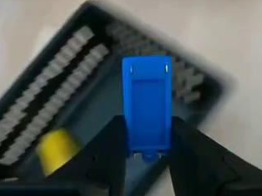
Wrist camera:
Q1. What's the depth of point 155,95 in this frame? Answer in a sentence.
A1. Seen from the camera, point 155,95 lies at a depth of 9.4 centimetres.

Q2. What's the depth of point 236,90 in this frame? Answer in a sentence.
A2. Seen from the camera, point 236,90 lies at a depth of 19.5 centimetres.

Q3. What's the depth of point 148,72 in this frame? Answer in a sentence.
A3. Seen from the camera, point 148,72 lies at a depth of 9.4 centimetres.

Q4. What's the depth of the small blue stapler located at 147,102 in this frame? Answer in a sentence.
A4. Seen from the camera, the small blue stapler located at 147,102 lies at a depth of 9.4 centimetres.

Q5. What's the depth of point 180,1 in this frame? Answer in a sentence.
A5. Seen from the camera, point 180,1 lies at a depth of 22.7 centimetres.

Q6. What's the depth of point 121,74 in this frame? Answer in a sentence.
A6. Seen from the camera, point 121,74 lies at a depth of 21.9 centimetres.

